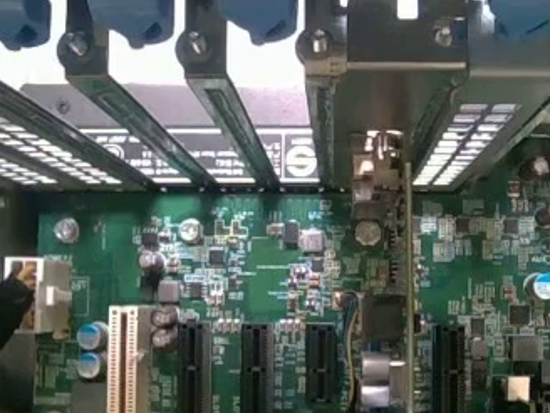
**How big is the depth gap between the spot at pixel x=109, y=296 and the spot at pixel x=461, y=0? Answer in a sentence.**
Compared with the spot at pixel x=461, y=0, the spot at pixel x=109, y=296 is farther from the lens by 11.5 cm.

**what is distance of the spot at pixel x=235, y=321 to the camera
Answer in a sentence.**
From the lens, the spot at pixel x=235, y=321 is about 21.6 cm away.

**What's the camera's distance to the spot at pixel x=445, y=299? Answer in a sentence.**
The picture puts the spot at pixel x=445, y=299 at a depth of 21.1 cm.

**How far off is the spot at pixel x=225, y=277 from whoever took this picture? Answer in a sentence.**
The camera sees the spot at pixel x=225, y=277 at a depth of 21.9 cm.

**Distance of the spot at pixel x=178, y=311 from the lens? Answer in a sentence.**
Looking through the camera, the spot at pixel x=178, y=311 is about 21.8 cm away.

